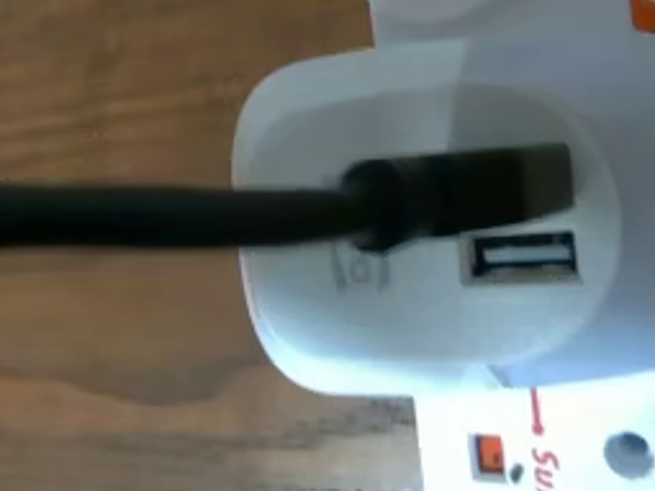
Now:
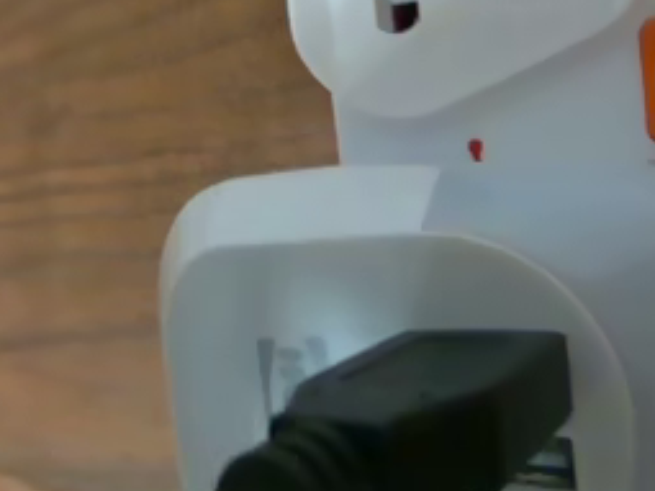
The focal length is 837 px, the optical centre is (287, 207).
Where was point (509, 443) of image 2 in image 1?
[530, 193]
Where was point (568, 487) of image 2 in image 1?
[571, 271]
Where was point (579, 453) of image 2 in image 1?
[578, 243]
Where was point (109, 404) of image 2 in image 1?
[160, 308]
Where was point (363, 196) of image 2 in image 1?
[409, 61]
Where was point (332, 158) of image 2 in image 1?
hidden
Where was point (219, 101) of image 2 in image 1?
[263, 31]
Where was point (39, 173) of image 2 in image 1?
[97, 104]
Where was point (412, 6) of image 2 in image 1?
out of view
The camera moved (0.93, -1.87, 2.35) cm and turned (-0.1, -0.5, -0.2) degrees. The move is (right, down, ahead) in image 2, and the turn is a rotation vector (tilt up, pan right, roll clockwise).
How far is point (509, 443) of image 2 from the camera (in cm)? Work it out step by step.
Match in image 1: (530, 193)
Lens distortion: small
Without the rotation = (530, 193) rotated by (0.1, 0.5, 0.2) degrees = (538, 192)
Parallax in y = 192 − 443 = -251 px
Pixels from centre = 192 − 207 = -15 px
Depth = (focal length × move down − pixels from centre × move ahead) / parallax = (837 × (-1.87) − (-15) × 2.35) / (-251) = (-1565.19 − (-35.25)) / (-251) = -1529.94 / (-251) = 6.1 cm
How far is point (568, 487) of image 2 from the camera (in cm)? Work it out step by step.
Match in image 1: (571, 271)
Lens distortion: small
Without the rotation = (571, 271) rotated by (0.1, 0.5, 0.2) degrees = (579, 271)
Parallax in y = 271 − 487 = -216 px
Pixels from centre = 271 − 207 = 64 px
Depth = (focal length × move down − pixels from centre × move ahead) / parallax = (837 × (-1.87) − 64 × 2.35) / (-216) = (-1565.19 − 150.4) / (-216) = -1715.59 / (-216) = 7.9 cm
